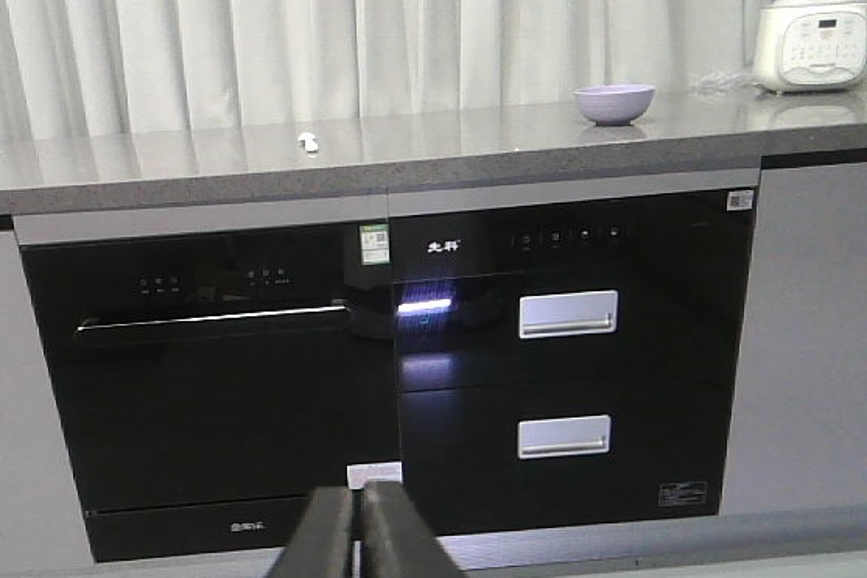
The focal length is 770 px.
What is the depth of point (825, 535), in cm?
154.8
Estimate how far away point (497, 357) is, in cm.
132.1
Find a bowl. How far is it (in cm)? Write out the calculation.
Pixel: (615, 103)
Opposite edges: (578, 105), (649, 105)
Span in pixels = 649 - 578 = 71 px
Actual span ≈ 11.5 cm
Distance = focal length × actual span / span in pixels = 770 × 11.5 / 71 = 124.7 cm
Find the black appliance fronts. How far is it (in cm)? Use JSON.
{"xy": [229, 390], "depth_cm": 131.7}
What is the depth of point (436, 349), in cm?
131.0
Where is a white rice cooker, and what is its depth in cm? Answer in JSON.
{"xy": [813, 44], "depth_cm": 147.7}
